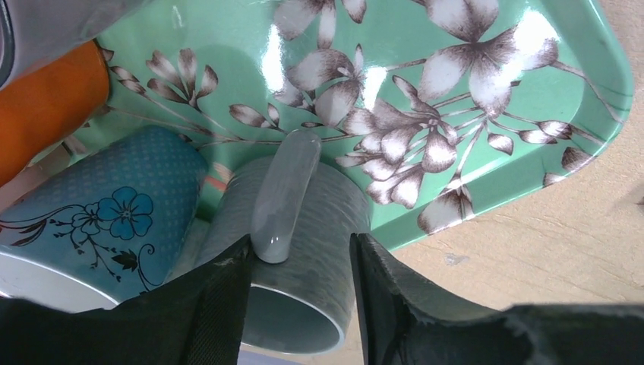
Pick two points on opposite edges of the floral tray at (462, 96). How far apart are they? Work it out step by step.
True size ≈ 29.3 cm
Edge pixels: (90, 124), (621, 124)
Apparent size = 621 - 90 = 531 px
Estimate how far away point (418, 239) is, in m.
0.211
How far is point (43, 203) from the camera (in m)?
0.142
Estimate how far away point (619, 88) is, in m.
0.129
